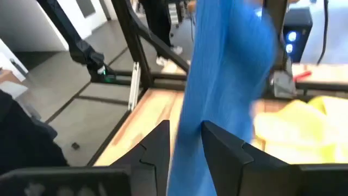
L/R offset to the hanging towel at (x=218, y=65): 0.013 m right
